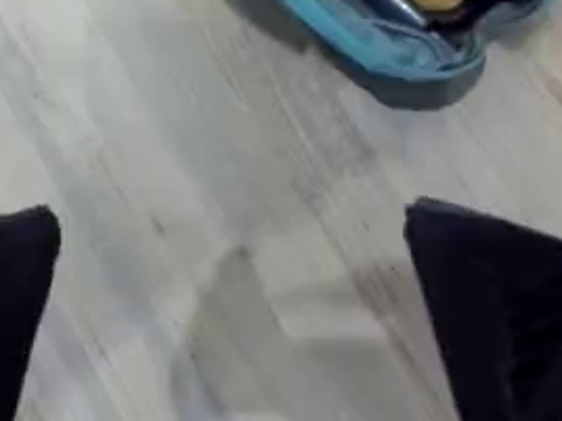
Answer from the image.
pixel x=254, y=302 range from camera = 0.41 metres
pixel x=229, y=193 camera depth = 0.42 metres
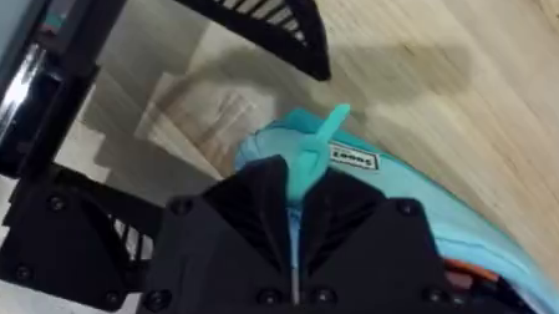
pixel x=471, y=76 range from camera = 0.29 metres
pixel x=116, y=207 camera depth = 0.20 metres
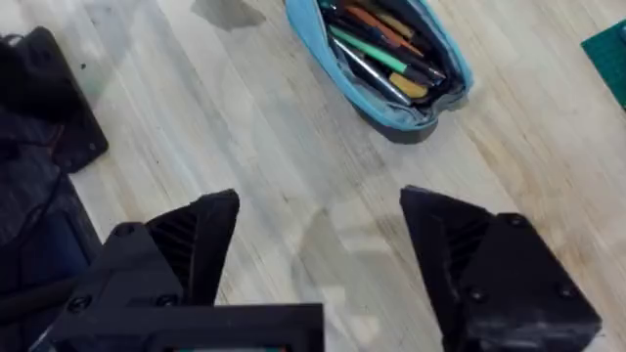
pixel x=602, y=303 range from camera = 0.36 metres
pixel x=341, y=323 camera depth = 0.40 metres
